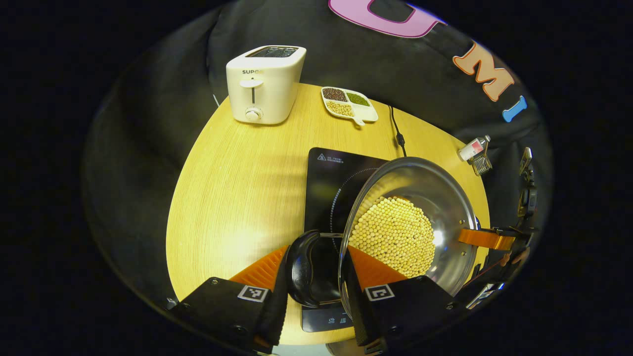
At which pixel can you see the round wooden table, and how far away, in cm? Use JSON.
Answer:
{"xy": [237, 188], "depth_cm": 22.3}

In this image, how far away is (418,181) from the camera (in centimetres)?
20.7

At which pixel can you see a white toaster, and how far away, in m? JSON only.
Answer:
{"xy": [264, 84], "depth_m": 0.203}

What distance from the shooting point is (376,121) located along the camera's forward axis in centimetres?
38.8

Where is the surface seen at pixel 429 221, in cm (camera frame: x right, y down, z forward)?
(19.5, 7.9, 21.9)

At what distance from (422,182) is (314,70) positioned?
414 millimetres

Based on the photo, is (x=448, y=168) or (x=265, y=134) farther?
(x=448, y=168)

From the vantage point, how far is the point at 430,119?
45.4 cm

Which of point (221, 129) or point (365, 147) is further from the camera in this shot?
point (365, 147)

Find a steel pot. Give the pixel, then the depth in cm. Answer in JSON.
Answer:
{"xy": [440, 198], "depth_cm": 20.7}

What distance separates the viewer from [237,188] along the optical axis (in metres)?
0.223

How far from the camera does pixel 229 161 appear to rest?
0.783ft

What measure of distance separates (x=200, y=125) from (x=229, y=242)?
0.518 meters

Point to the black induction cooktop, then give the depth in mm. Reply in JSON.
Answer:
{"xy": [331, 173], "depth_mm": 230}

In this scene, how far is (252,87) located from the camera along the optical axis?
204 millimetres

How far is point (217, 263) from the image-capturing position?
0.166 m

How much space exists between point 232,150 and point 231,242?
0.177 metres

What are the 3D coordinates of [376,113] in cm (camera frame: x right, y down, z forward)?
(16.4, -21.7, 38.5)

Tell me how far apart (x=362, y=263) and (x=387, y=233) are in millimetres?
109

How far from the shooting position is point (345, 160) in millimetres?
243

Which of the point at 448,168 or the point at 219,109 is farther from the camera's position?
the point at 448,168
